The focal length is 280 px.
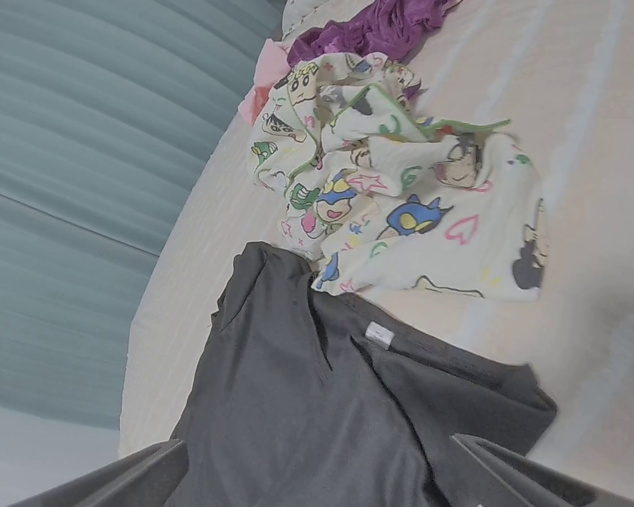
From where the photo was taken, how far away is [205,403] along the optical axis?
322 millimetres

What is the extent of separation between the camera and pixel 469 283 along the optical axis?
148mm

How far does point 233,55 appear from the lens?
135.3 cm

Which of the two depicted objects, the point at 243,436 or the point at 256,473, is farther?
the point at 243,436

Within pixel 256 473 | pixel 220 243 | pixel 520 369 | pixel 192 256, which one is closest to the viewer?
pixel 520 369

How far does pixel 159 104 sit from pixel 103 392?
1.979 metres

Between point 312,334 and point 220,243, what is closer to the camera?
point 312,334

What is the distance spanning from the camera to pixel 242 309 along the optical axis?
1.101 feet

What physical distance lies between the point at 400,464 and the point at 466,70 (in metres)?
0.333

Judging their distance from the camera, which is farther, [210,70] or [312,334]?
[210,70]

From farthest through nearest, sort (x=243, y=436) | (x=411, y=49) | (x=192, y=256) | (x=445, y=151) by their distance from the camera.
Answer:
(x=192, y=256) > (x=411, y=49) > (x=243, y=436) > (x=445, y=151)

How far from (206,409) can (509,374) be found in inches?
13.42

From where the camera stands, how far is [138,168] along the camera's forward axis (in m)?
1.330

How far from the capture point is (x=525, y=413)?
9.8 cm

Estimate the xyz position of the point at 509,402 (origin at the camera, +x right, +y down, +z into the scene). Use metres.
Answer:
(0.091, 0.066, 0.106)

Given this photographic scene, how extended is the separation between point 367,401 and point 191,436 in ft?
0.992

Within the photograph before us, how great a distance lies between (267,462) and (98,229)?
5.309 feet

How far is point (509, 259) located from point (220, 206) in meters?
0.635

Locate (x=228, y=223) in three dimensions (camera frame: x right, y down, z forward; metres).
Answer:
(-0.175, -0.062, 0.558)

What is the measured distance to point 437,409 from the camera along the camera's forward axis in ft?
0.432

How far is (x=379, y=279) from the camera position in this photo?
0.629 feet

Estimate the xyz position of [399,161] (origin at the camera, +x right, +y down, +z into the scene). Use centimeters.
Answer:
(5.0, -5.7, 17.0)

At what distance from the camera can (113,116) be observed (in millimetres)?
1180
